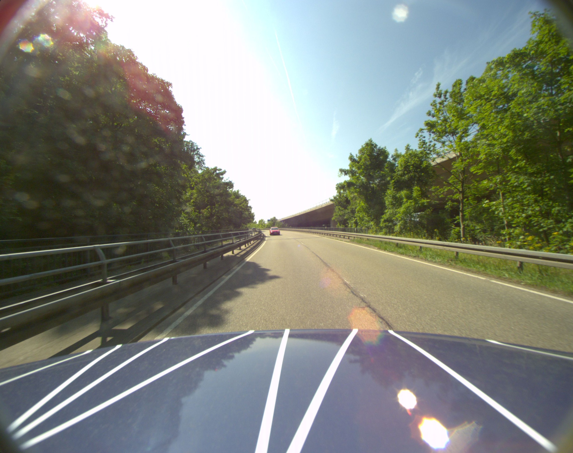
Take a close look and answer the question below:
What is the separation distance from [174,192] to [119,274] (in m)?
14.9

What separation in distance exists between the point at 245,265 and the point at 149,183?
46.5 feet

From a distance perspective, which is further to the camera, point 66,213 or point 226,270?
point 66,213

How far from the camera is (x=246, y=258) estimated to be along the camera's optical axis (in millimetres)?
10589

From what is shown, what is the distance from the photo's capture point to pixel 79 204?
10.0 metres

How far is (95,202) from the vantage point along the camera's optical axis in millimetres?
10912

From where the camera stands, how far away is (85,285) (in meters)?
5.38

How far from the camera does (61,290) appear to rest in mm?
4937

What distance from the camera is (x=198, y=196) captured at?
2807cm

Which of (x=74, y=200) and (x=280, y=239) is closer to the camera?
(x=74, y=200)

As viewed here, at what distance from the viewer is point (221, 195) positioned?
1137 inches

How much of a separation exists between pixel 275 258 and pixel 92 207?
976cm

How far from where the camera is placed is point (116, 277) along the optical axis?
6.22 m

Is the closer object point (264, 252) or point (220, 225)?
point (264, 252)

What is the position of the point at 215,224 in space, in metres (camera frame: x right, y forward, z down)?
(-10.20, 28.60, -0.54)

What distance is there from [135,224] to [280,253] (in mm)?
10384

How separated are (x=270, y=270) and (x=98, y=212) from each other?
33.7 feet

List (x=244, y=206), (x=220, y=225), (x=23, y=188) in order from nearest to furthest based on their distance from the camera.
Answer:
(x=23, y=188)
(x=220, y=225)
(x=244, y=206)

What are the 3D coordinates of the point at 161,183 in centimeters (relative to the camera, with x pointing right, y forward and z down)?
(-1085, 1736, -391)

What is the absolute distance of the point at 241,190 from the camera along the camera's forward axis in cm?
7744

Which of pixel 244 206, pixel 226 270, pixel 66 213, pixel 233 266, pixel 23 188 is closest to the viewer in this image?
pixel 226 270

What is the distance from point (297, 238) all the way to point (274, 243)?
13.7 ft

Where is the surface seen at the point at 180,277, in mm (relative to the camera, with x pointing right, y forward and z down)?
(-2620, 4925, 1189)
